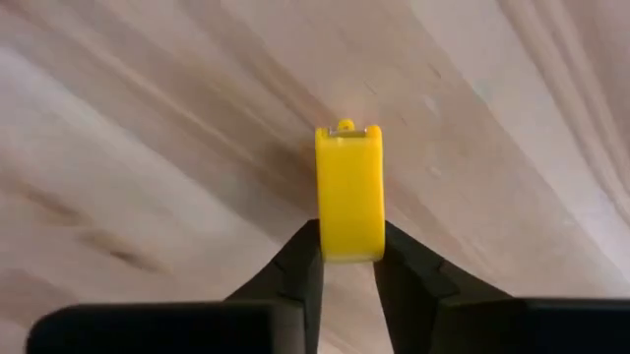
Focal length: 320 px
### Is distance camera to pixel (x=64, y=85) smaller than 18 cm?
Yes.

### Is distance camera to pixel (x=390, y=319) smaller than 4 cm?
No.

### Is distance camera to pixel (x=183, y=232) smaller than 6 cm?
No.

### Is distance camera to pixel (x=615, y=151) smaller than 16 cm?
Yes.

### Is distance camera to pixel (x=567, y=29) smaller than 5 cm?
No.

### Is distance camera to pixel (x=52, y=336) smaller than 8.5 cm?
Yes.

